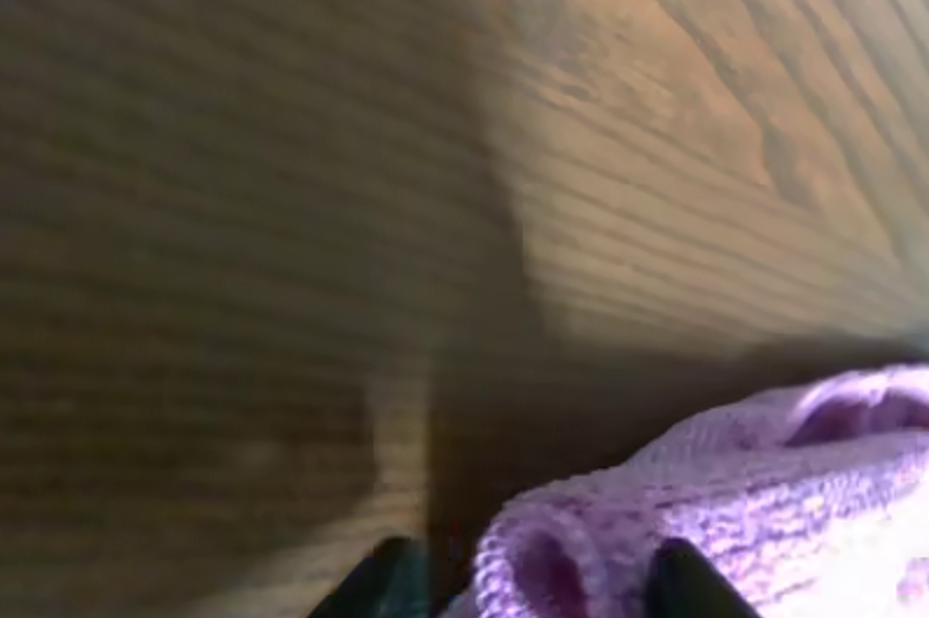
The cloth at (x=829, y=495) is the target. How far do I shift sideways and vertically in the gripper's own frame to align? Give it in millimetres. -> 59 mm right, 24 mm down
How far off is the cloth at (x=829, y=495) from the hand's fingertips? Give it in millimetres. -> 77 mm
